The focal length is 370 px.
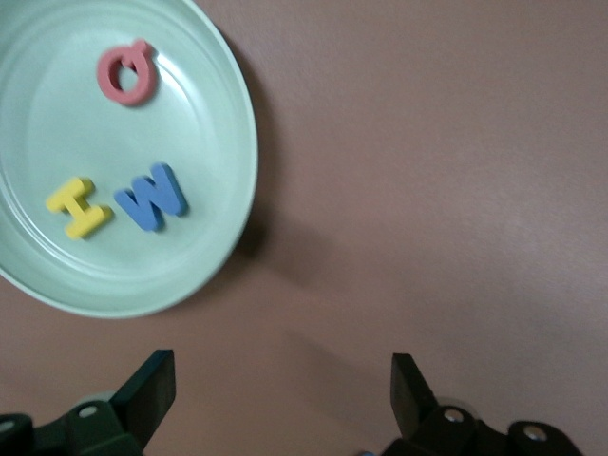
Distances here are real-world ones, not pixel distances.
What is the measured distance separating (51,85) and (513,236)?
0.290 m

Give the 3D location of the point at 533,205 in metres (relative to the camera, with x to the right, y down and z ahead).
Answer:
(0.130, -0.015, 0.209)

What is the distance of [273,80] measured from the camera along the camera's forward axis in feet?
0.693

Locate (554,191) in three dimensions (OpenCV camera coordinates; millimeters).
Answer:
(140, -23, 206)

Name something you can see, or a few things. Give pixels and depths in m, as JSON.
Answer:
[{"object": "blue letter", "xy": [151, 196], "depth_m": 0.218}, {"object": "mint green plate", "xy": [228, 115], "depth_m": 0.208}, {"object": "red letter", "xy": [126, 74], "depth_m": 0.213}, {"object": "yellow letter", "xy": [80, 206], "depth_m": 0.227}]

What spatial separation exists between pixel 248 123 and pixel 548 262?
7.45 inches

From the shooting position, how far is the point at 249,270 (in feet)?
0.775

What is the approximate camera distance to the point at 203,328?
9.80 inches

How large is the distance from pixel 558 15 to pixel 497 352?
0.192m

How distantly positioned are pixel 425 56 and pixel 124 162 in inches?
7.31

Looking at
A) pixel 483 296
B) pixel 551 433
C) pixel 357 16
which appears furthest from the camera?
pixel 483 296

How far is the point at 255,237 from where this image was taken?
231 millimetres

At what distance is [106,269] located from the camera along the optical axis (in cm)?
23.8

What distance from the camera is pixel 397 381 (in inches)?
5.45

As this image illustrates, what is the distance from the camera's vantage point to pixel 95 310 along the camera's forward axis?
22.3 centimetres

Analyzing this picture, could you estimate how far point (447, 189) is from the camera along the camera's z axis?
21.3 centimetres

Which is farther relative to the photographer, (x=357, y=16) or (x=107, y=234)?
(x=107, y=234)

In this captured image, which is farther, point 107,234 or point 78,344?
point 78,344
